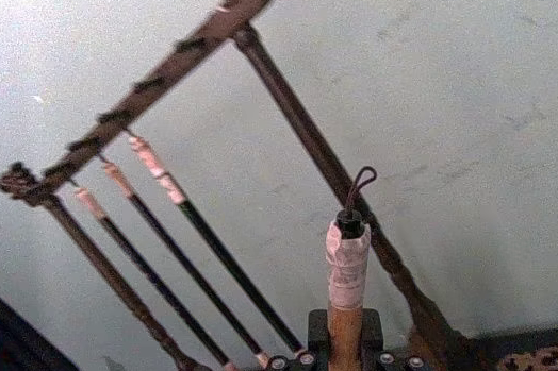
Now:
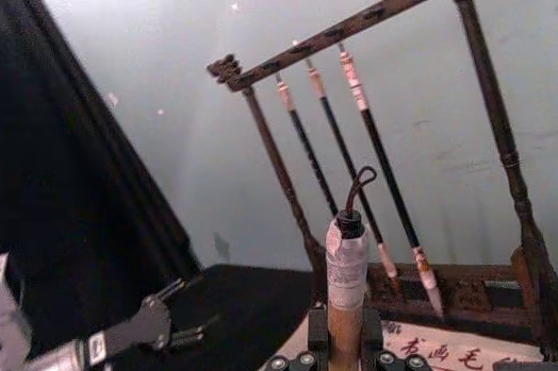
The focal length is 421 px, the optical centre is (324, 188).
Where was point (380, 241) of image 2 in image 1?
[258, 351]
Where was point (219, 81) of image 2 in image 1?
[14, 197]
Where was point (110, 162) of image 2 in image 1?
out of view
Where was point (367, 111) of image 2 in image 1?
[187, 202]
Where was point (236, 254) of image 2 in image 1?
out of view
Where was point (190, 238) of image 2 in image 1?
[79, 368]
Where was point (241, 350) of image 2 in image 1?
out of view
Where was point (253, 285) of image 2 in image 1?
out of view
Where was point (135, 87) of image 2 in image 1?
out of view
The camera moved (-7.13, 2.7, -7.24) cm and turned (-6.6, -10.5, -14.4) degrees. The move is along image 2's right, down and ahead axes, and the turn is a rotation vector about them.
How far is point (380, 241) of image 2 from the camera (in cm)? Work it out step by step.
In image 1: (258, 351)
Lens distortion: small
With the camera's turn undone = (258, 351) rotated by (6.6, 10.5, 14.4) degrees = (305, 285)
Shift in x = 305 - 380 = -75 px
Pixels from centre = 305 - 324 = -19 px
Depth = (focal length * move right - pixels from centre * move ahead) / shift = (421 * (-7.13) - (-19) * (-7.24)) / (-75) = (-3001.73 - 137.56) / (-75) = -3139.29 / (-75) = 41.9 cm
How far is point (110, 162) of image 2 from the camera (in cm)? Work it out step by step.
In image 1: out of view, so can't triangulate
Depth ~ 99.5 cm
